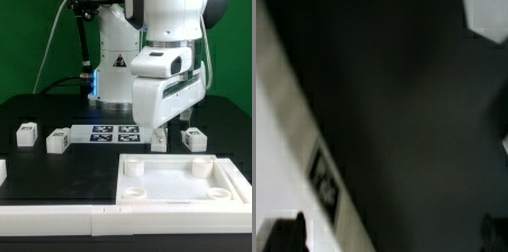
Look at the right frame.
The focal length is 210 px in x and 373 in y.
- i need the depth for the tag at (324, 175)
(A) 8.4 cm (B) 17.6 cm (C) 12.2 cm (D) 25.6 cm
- (C) 12.2 cm
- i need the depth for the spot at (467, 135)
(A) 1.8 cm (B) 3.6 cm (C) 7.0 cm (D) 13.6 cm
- (D) 13.6 cm
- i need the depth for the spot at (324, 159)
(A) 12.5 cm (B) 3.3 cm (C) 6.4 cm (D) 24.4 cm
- (A) 12.5 cm
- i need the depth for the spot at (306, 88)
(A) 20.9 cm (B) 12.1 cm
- (B) 12.1 cm
